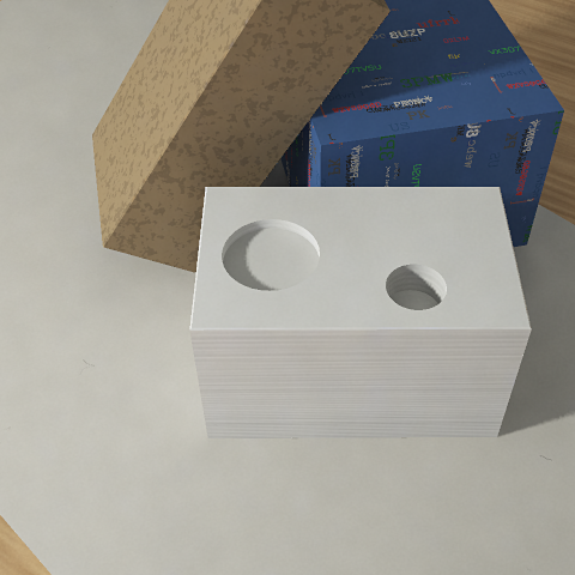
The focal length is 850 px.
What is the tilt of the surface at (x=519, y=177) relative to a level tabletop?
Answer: 90 deg
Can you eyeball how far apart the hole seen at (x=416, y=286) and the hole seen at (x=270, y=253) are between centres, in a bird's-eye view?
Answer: 1.7 inches
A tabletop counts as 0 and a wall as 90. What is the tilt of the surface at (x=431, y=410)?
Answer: 90 deg
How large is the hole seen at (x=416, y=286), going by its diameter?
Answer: 0.7 inches
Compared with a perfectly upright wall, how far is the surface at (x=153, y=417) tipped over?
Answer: 90 deg
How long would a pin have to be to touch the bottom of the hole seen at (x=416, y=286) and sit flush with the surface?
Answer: 0.4 inches
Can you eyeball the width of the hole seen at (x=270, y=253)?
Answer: 1.1 inches
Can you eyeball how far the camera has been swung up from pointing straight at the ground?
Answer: 41 deg
